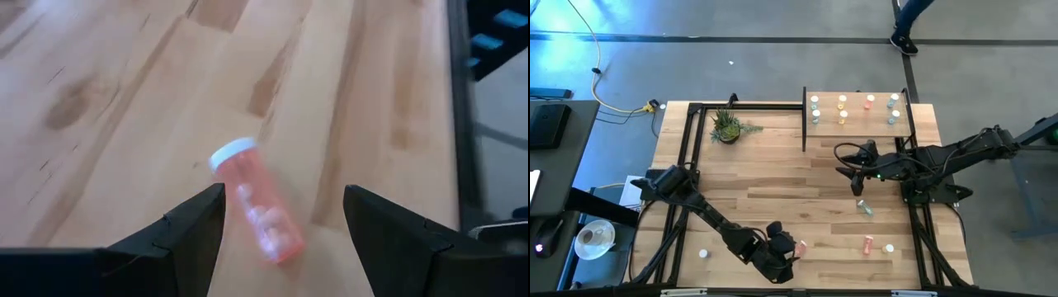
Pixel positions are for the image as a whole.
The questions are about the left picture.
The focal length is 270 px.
Estimate the straight-line distance from the gripper tips to the orange-red medicine bottle at 260,210. (Unit: cm)
4.2 centimetres
